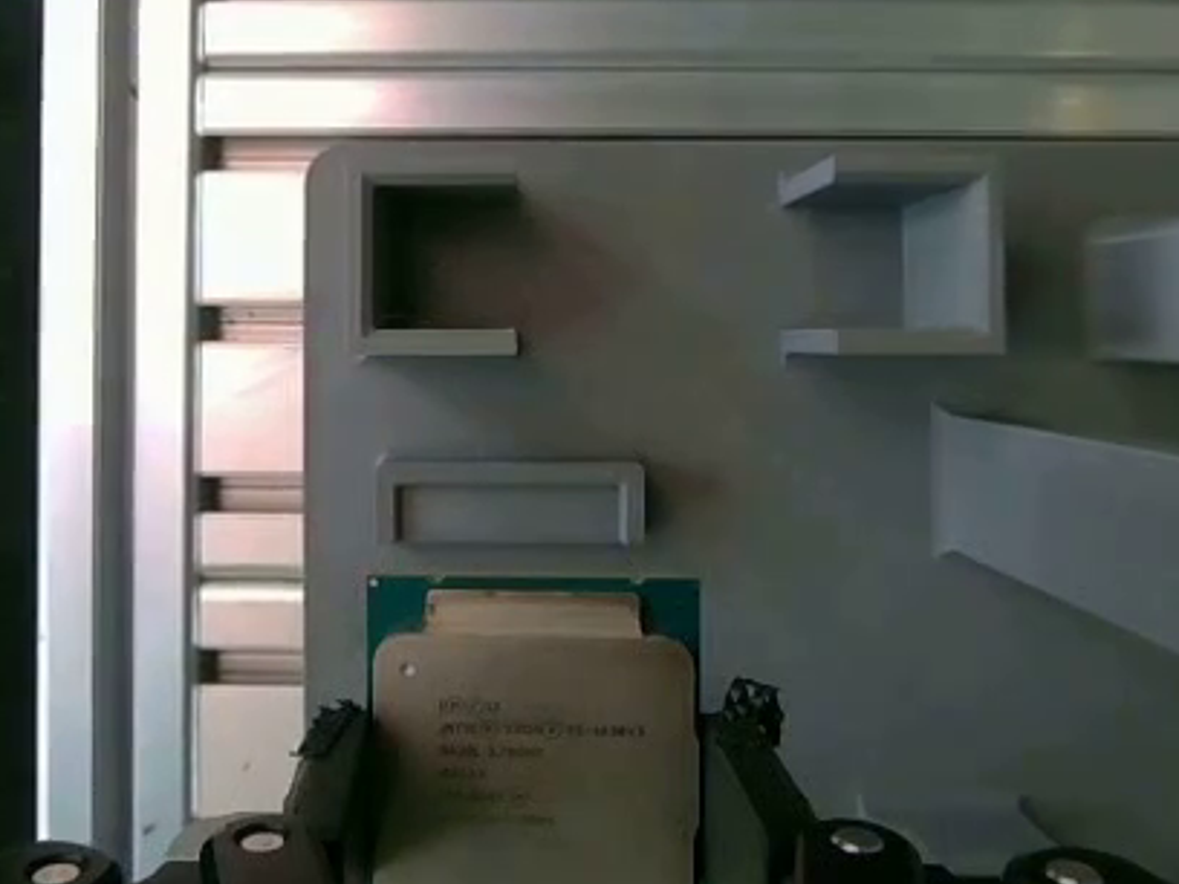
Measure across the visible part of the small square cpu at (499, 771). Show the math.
Actual size ≈ 4.1 cm
Edges: (388, 771), (697, 771)
Size in the image = 697 − 388 = 309 px
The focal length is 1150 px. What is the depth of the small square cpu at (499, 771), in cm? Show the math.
Depth = focal length × actual size ÷ size in the image = 1150 × 4.1 ÷ 309 = 15.3 cm
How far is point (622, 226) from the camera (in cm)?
25.9
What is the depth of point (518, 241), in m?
0.259
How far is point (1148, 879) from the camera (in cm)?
10.7
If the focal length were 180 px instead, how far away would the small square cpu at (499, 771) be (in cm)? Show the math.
Depth = focal length × actual size ÷ size in the image = 180 × 4.1 ÷ 309 = 2.4 cm
